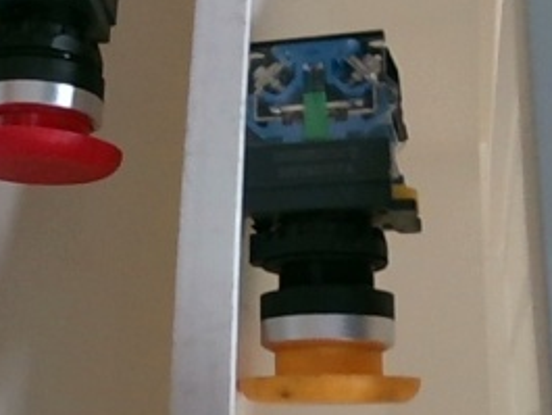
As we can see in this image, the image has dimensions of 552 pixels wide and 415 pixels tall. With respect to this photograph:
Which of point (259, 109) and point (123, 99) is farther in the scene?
point (123, 99)

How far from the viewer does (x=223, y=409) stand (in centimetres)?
13.8

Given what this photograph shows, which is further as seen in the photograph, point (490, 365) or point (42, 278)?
point (490, 365)

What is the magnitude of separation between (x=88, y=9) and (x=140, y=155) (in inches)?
1.63

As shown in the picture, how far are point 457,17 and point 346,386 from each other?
12.5 centimetres

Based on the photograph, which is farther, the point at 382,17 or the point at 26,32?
the point at 382,17

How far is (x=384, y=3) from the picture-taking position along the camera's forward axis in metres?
0.235

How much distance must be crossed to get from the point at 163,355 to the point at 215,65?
7.9cm

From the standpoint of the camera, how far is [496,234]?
0.234 meters

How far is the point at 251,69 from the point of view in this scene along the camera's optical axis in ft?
0.577

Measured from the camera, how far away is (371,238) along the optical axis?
6.60 inches

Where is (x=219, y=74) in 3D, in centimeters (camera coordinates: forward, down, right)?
(15.8, -2.6, -1.1)

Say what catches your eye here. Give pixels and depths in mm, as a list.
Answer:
- drawer (209, 320): 143 mm
- button (36, 26): 173 mm

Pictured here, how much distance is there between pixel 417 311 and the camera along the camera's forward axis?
0.754 ft

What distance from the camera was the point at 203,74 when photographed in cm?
15.8

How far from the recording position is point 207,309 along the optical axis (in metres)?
0.144

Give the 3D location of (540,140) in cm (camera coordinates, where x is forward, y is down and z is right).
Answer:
(13.9, -1.1, 4.5)

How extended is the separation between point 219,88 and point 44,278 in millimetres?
70
